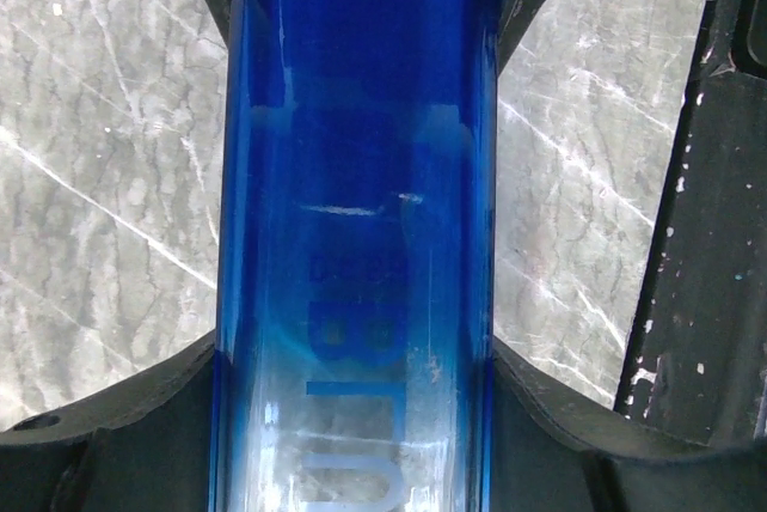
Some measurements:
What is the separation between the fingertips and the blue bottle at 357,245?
Looks like 47 millimeters.
